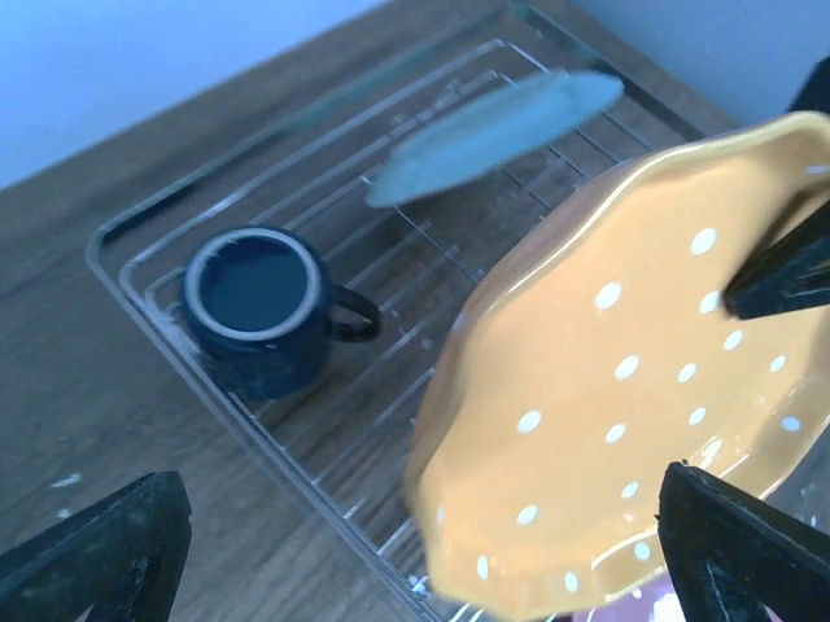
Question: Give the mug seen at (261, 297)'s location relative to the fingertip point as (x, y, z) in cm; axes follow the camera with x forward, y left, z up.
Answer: (18.5, 8.8, 4.5)

